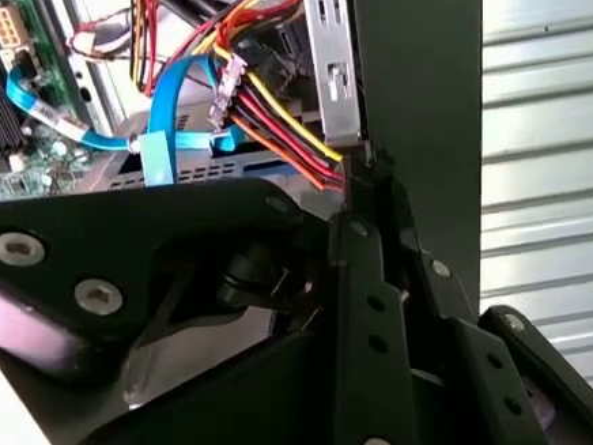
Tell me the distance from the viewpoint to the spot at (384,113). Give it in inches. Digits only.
6.4
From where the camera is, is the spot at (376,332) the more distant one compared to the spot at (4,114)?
no
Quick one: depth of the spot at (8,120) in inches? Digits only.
12.4
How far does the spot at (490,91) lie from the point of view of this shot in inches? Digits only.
13.3
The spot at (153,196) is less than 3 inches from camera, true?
no
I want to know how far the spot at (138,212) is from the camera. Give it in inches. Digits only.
3.6
